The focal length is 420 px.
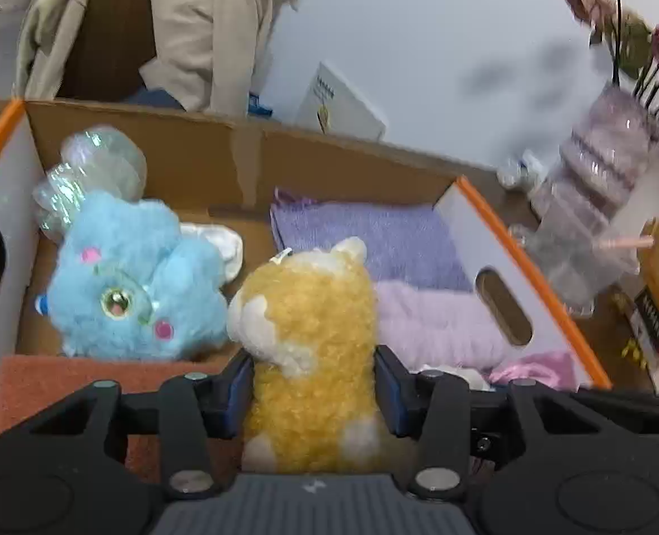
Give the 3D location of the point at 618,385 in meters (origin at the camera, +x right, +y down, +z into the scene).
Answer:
(0.305, 0.126, 0.355)

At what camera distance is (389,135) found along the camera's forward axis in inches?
40.51

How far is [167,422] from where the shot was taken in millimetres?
78

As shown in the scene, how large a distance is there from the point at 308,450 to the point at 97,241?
12.2 centimetres

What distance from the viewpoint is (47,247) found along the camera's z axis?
198mm

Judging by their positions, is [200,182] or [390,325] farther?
[200,182]

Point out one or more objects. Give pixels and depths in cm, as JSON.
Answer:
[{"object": "blue plush", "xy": [131, 285], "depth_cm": 16.3}, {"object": "cardboard box", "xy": [227, 150], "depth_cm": 24.9}]

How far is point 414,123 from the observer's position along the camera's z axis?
95.1 cm

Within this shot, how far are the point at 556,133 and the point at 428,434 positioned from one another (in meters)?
0.749

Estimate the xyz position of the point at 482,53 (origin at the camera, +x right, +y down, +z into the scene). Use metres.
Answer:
(0.328, -0.451, 0.770)

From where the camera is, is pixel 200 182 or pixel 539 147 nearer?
pixel 200 182

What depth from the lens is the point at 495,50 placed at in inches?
29.19

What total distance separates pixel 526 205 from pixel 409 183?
0.368 metres

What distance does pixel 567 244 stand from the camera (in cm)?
39.5

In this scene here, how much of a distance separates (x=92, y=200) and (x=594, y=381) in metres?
0.293

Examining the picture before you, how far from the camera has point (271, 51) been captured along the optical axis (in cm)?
157.6

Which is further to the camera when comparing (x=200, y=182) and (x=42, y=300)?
(x=200, y=182)

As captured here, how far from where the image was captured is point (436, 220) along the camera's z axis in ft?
1.010
